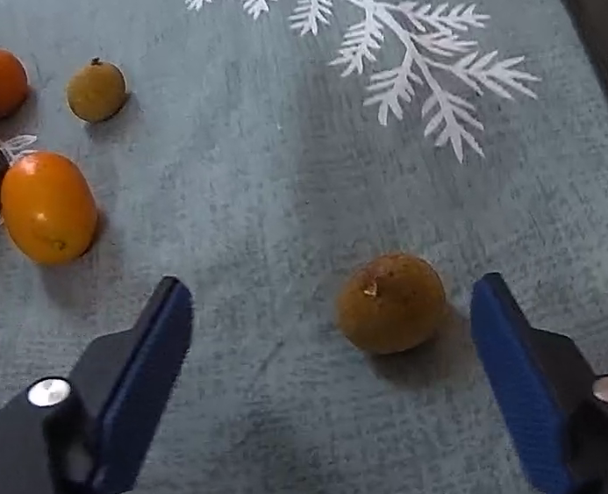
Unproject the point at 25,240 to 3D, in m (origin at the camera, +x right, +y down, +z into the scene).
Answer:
(-0.098, 0.001, 0.173)

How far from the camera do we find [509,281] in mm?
146

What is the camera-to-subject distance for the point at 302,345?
15.1 centimetres

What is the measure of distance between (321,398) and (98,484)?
7.9 cm

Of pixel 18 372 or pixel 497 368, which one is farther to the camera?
pixel 18 372

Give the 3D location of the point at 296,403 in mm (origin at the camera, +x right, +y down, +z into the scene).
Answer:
(-2, 42, 140)

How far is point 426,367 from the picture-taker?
138 millimetres

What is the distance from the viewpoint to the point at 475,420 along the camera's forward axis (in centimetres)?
12.6

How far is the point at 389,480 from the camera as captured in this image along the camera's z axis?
123 mm

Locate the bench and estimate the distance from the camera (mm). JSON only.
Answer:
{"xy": [302, 181], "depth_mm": 185}

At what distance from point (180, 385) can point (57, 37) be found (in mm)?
243

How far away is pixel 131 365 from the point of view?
0.293 feet

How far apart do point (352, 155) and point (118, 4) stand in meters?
0.20

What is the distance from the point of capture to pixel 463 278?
0.15 m

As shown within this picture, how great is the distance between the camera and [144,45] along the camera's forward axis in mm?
258

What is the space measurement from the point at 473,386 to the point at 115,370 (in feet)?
0.29

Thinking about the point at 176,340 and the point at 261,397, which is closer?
the point at 176,340
